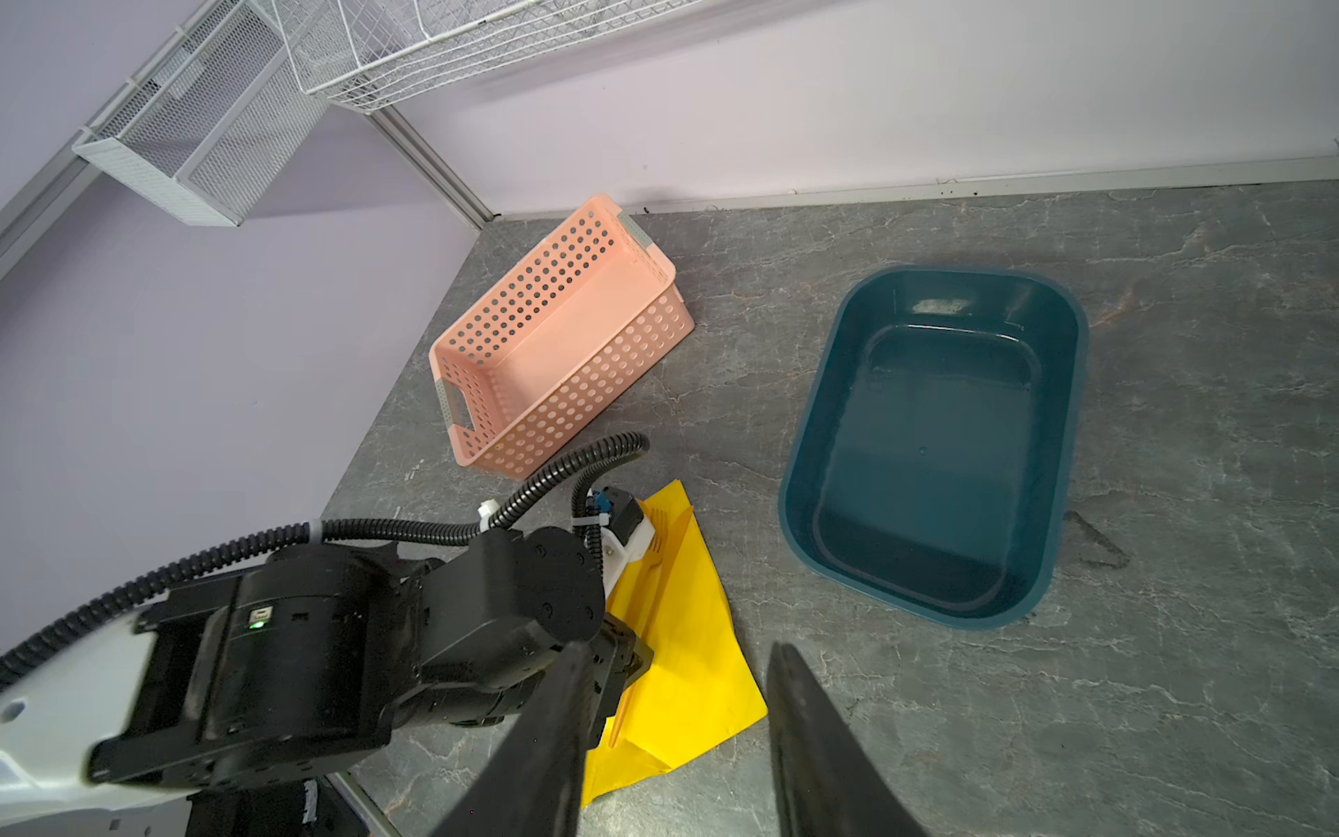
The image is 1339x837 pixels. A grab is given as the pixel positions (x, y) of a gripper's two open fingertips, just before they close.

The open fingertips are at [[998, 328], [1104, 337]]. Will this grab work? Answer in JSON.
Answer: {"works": false, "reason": "off_balance"}

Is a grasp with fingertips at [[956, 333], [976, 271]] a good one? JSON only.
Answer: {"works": true}

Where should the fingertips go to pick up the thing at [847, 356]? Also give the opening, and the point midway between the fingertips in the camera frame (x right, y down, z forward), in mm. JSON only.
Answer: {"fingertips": [[973, 442], [1085, 467]], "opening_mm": 63, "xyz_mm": [239, 33, 321]}

